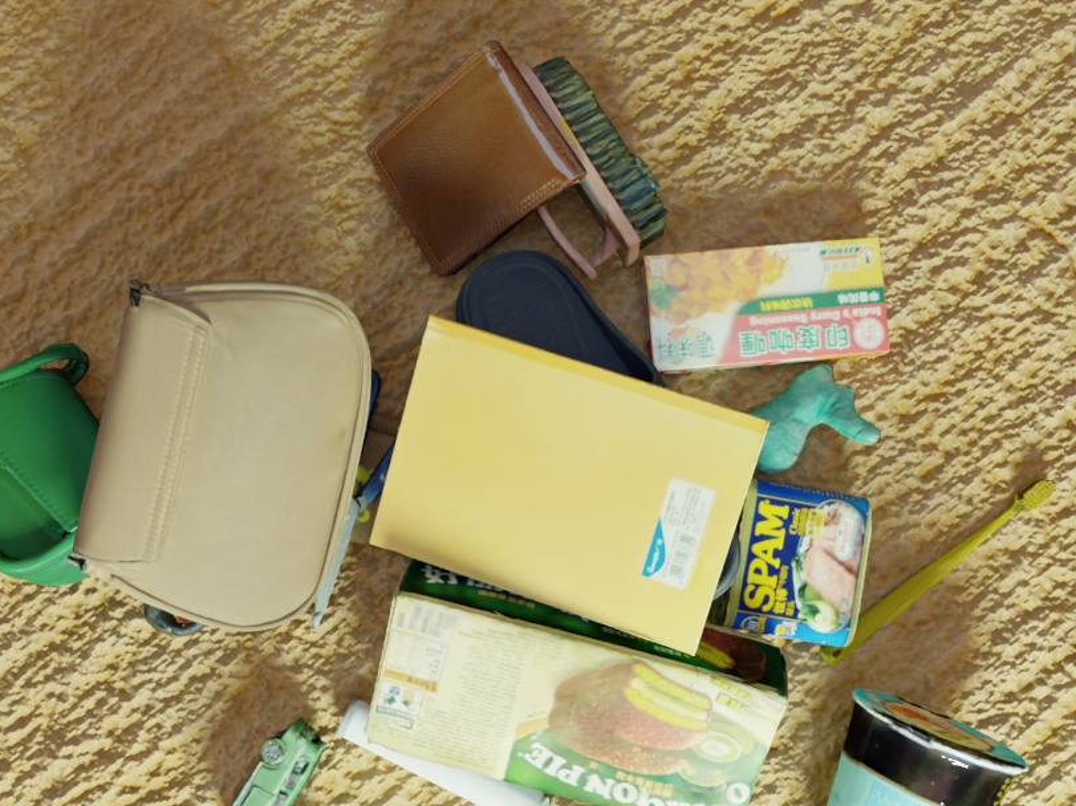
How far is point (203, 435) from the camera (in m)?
0.663
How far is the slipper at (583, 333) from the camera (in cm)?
74.3
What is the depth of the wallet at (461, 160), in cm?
77.3
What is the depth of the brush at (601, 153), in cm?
78.6
